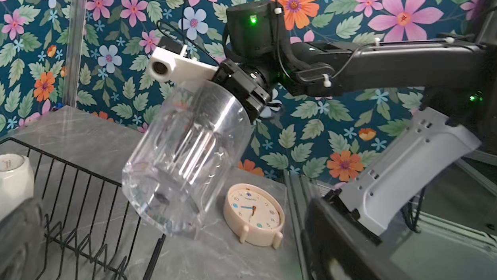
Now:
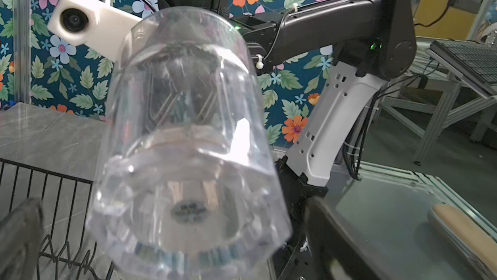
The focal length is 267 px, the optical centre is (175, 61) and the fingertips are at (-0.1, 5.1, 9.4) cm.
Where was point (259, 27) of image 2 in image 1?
[333, 51]
